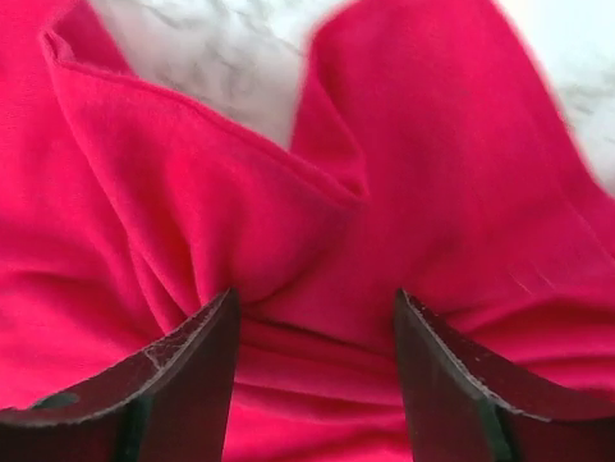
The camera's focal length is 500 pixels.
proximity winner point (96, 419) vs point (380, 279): point (96, 419)
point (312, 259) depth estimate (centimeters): 15
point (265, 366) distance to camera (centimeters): 15
